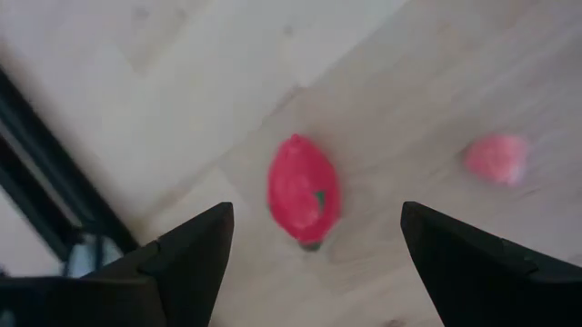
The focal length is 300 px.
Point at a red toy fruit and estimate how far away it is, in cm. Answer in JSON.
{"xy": [303, 191], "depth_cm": 18.2}
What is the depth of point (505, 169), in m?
0.168
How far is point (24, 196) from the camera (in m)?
0.275
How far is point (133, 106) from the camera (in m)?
0.242
